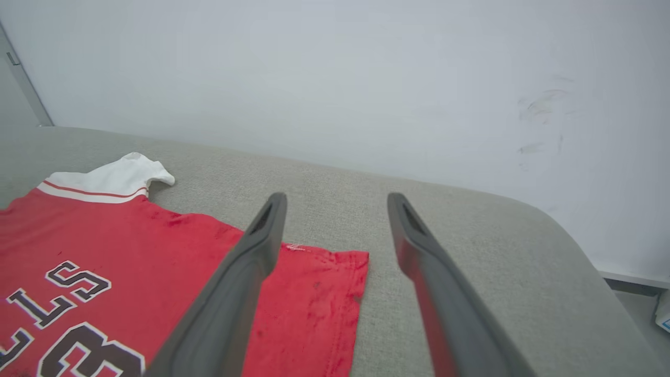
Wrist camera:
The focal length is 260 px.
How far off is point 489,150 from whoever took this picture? It's 0.555 m away.
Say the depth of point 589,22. Maybe 0.403 m.
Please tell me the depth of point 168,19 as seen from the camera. It's about 0.557 m away.
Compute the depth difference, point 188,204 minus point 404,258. 0.245 m farther.
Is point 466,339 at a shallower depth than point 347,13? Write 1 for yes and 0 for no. 1
